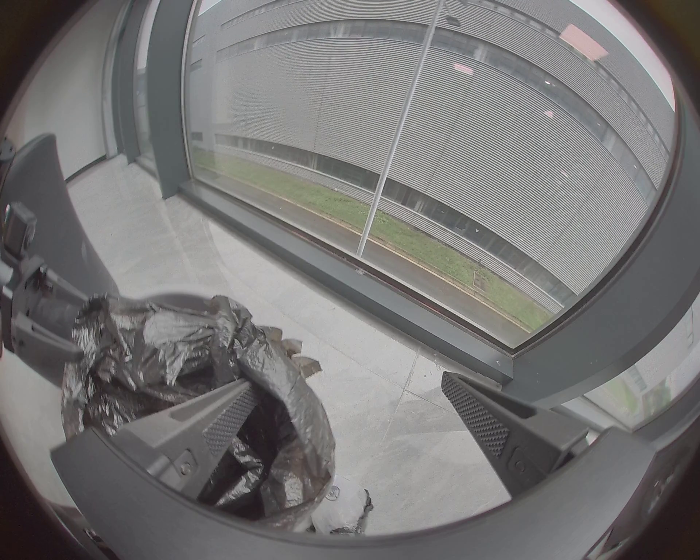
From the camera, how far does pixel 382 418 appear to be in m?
0.304

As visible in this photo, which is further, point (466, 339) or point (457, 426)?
point (466, 339)

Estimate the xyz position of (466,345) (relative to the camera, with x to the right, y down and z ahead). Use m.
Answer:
(0.277, 0.151, 0.392)

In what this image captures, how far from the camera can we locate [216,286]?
41.2 cm

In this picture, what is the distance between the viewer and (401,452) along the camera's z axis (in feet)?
0.867

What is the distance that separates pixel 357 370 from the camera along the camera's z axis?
359 mm

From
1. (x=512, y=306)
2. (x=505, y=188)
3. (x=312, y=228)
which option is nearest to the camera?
(x=505, y=188)

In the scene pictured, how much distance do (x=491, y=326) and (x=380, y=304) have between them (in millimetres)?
300

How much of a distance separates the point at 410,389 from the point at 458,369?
15.4 cm

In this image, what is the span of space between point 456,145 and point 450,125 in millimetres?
36

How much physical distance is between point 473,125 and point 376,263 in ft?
1.188

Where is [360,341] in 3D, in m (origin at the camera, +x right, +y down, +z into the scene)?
(0.025, 0.132, 0.404)

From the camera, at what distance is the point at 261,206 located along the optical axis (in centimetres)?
57.1

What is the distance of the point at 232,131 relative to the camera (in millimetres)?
443

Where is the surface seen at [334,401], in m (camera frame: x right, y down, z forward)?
(-0.026, 0.219, 0.312)

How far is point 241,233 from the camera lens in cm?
54.9

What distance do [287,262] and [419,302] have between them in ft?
1.198

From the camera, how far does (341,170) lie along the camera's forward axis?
0.385 metres

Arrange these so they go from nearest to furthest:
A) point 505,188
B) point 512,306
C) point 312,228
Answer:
point 505,188 → point 512,306 → point 312,228

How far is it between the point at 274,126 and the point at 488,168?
495mm

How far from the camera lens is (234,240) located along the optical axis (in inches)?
20.67

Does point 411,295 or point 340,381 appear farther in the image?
point 411,295

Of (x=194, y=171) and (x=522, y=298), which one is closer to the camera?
(x=522, y=298)
